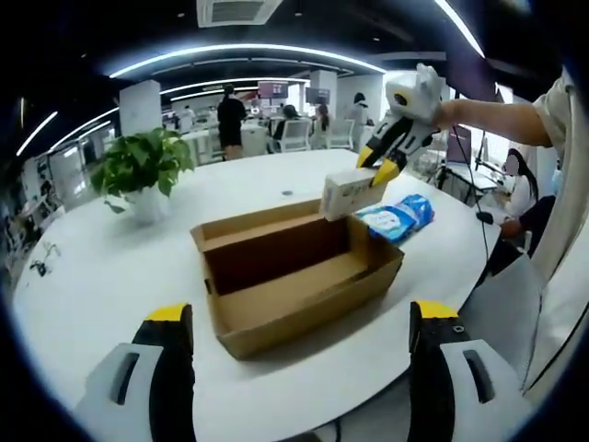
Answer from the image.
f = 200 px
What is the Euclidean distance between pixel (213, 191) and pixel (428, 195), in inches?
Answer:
Close to 34.6 in.
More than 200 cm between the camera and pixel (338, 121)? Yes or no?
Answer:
Yes
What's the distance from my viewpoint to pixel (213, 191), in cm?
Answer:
Maybe 68.5 cm.
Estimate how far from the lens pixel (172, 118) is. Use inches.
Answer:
The camera is 170.3 in from pixel (172, 118).
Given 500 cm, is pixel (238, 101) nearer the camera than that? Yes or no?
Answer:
Yes
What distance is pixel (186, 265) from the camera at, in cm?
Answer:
The camera is 36.2 cm from pixel (186, 265).
